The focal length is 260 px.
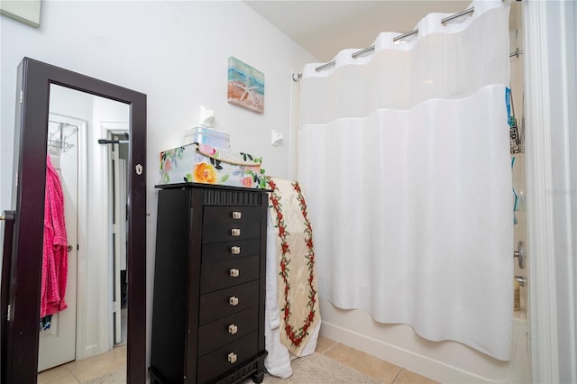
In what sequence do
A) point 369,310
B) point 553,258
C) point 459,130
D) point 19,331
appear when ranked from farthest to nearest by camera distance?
point 369,310
point 459,130
point 19,331
point 553,258

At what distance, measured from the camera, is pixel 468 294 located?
1.43 meters

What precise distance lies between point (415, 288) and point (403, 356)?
0.46m

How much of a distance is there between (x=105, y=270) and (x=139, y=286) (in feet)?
0.52

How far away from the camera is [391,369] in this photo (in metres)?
1.64

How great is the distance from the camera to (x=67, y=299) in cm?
103

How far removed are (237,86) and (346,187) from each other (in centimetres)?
105

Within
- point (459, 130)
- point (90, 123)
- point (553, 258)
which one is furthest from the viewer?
point (459, 130)

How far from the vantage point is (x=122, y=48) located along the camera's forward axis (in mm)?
1301

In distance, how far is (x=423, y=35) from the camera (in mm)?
1592

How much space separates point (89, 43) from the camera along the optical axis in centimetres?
120

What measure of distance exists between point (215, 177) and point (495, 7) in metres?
1.69

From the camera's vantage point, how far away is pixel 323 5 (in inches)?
74.6

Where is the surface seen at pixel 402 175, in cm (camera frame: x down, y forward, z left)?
(-11, 168, -73)

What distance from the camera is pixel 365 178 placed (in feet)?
6.07

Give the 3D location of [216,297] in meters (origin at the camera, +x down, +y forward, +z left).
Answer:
(0.52, 1.29, 0.35)

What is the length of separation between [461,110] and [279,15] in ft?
4.86

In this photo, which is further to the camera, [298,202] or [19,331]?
[298,202]

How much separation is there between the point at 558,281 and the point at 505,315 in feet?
3.58

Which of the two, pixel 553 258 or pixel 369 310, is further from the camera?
pixel 369 310

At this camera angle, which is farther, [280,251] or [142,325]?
[280,251]

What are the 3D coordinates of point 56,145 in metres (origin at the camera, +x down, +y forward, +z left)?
(-0.18, 1.01, 0.90)

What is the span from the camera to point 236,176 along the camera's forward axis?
1.45 metres
